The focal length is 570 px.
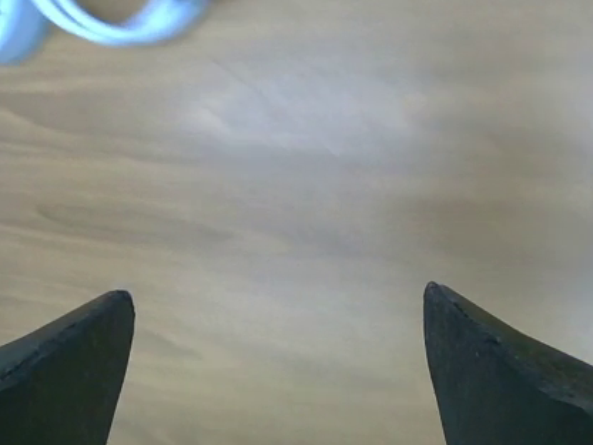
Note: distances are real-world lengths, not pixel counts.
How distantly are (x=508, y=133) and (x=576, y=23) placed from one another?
0.054 metres

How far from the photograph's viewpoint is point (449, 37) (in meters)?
0.265

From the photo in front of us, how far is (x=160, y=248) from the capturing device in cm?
35.1

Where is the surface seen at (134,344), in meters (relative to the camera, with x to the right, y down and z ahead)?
(-0.108, 0.081, 0.374)

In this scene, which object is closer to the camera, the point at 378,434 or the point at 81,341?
the point at 81,341

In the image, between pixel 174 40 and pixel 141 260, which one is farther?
pixel 141 260

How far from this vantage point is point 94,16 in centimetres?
33.5

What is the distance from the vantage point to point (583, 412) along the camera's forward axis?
0.067 metres

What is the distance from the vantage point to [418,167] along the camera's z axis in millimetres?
282

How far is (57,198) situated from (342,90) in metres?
0.208

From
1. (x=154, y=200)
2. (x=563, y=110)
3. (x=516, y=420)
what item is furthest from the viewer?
(x=154, y=200)

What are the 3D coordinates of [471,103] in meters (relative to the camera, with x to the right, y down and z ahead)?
(0.083, -0.056, 0.267)

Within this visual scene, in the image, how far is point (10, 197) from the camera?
0.390 meters

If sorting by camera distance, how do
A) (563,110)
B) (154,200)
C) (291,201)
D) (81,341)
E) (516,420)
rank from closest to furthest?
(516,420) → (81,341) → (563,110) → (291,201) → (154,200)

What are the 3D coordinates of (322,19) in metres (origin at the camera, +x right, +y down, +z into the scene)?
(0.013, -0.103, 0.285)

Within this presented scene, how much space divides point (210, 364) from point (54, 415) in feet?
0.845

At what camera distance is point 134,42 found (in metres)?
0.328

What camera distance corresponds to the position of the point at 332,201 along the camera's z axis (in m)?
0.302

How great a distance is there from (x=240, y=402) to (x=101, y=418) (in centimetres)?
23.7

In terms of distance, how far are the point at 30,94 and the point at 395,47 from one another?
0.784ft

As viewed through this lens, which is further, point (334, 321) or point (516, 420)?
point (334, 321)

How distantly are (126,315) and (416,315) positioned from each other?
0.188 m

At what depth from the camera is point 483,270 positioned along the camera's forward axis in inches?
11.00
